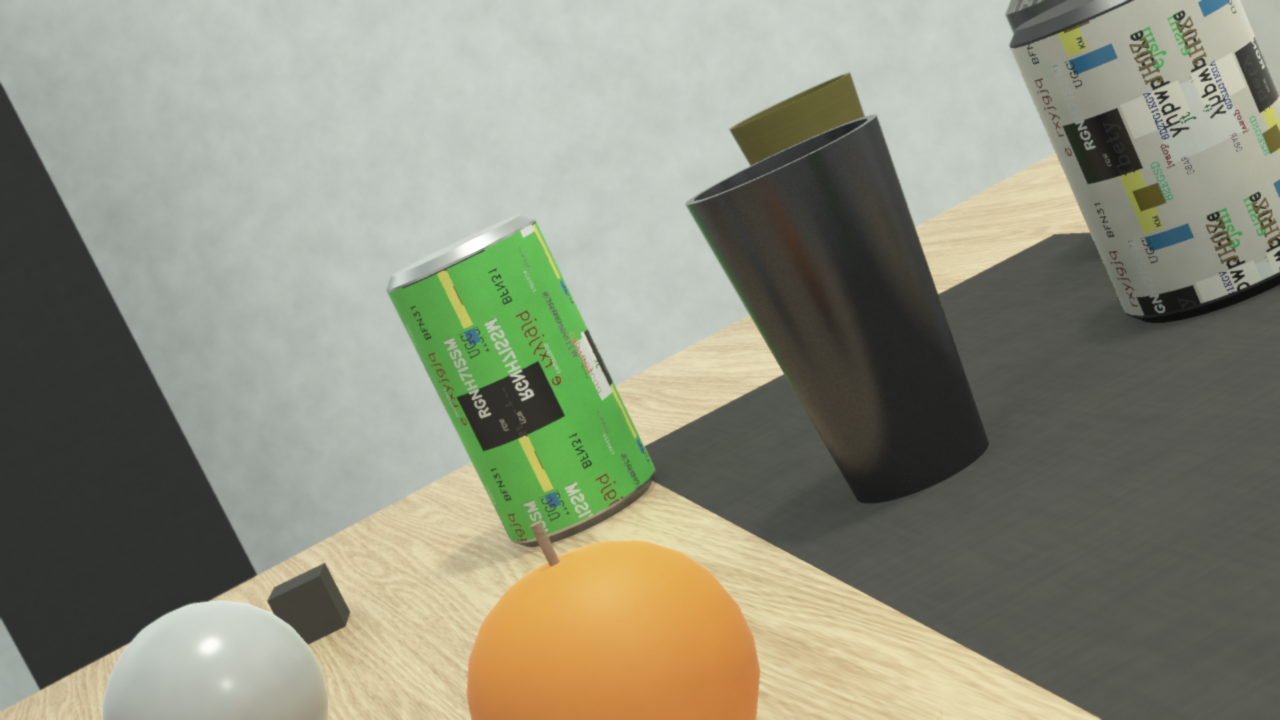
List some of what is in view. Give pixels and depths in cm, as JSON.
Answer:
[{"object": "can", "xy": [523, 381], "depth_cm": 69.1}, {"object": "cup", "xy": [848, 307], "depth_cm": 53.2}]

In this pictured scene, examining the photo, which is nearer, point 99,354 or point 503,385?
point 503,385

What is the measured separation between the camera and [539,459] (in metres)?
0.696

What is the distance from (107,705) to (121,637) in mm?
2490

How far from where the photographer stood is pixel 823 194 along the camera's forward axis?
52.4cm

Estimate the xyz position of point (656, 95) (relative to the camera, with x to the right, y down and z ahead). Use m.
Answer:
(0.028, -0.456, 3.075)

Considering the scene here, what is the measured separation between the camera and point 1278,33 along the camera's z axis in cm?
244.1

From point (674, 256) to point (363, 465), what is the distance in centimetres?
69.5

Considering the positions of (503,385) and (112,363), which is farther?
(112,363)

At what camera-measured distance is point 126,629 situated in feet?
9.488

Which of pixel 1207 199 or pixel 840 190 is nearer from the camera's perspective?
pixel 840 190

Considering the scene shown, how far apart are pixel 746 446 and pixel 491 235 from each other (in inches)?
5.22

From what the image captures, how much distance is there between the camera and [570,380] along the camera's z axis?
698 mm

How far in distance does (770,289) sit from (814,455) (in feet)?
0.421

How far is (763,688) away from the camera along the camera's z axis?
44.7 cm

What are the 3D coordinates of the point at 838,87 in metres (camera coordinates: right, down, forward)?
(0.102, -0.140, 0.916)

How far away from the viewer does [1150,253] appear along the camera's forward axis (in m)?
0.590

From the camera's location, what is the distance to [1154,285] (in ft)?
1.951
